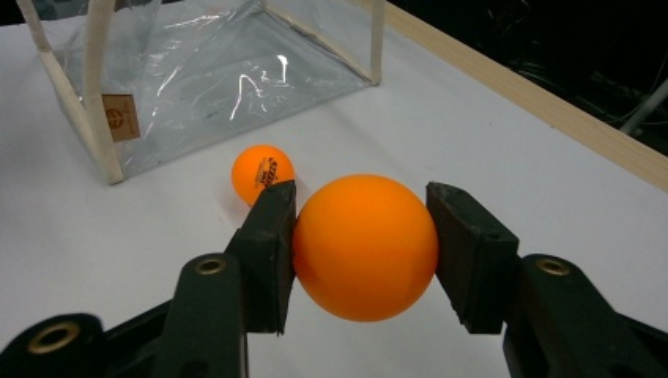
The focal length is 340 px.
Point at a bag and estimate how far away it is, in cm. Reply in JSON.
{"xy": [177, 74], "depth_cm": 32.3}
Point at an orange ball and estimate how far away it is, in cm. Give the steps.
Position in the image: (364, 240)
Edge pixels: (365, 175), (365, 320)
Apparent size = 320 − 175 = 145 px
Actual size ≈ 3.5 cm
Distance = focal length × actual size / apparent size = 340 × 3.5 / 145 = 8.2 cm
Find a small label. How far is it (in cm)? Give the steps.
Position in the image: (118, 103)
Edge pixels: (117, 95), (125, 138)
Apparent size = √((125 − 117)² + (138 − 95)²) = 44 px
Actual size ≈ 2.9 cm
Distance = focal length × actual size / apparent size = 340 × 2.9 / 44 = 22.4 cm
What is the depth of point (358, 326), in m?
0.183
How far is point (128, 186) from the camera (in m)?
0.232
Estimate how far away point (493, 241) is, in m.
0.068
